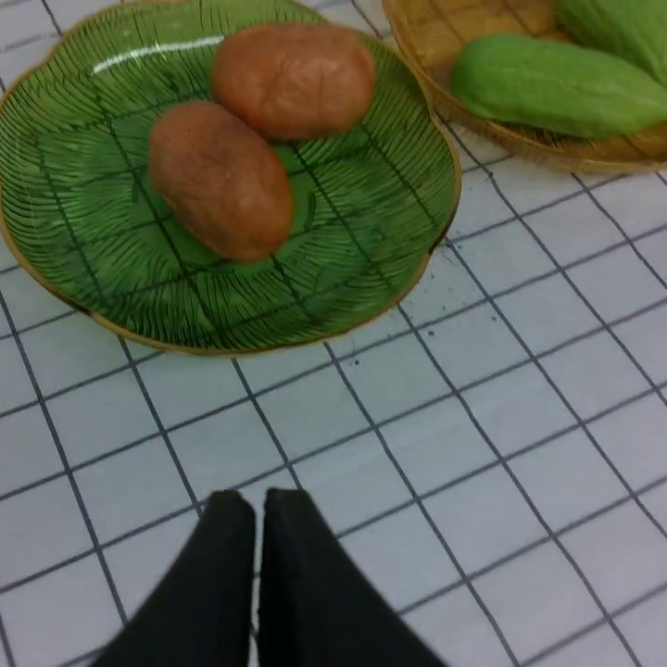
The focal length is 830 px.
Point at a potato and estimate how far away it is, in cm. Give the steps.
Location: (216, 168)
Opposite edges: (159, 118), (283, 242)
Size in the image = √((283 − 159)² + (242 − 118)²) = 175 px
Actual size ≈ 8.8 cm
Depth = focal length × actual size / size in the image = 830 × 8.8 / 175 = 41.7 cm
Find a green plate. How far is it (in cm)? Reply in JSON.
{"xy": [101, 244], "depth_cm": 45.2}
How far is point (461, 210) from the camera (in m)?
0.483
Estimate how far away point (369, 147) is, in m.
0.490
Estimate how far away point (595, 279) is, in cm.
46.6
